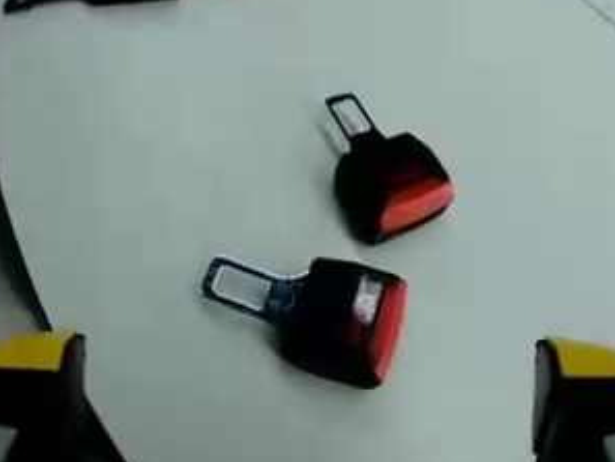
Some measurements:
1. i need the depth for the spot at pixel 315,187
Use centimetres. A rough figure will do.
Maybe 23 centimetres.
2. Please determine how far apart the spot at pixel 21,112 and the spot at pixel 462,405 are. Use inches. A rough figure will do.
Straight line: 12 inches.
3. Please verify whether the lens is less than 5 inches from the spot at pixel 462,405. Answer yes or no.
no
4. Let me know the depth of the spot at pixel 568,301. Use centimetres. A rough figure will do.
I'd estimate 22 centimetres.
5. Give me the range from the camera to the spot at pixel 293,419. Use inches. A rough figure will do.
Approximately 7 inches.
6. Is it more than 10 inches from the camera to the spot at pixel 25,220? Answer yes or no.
no
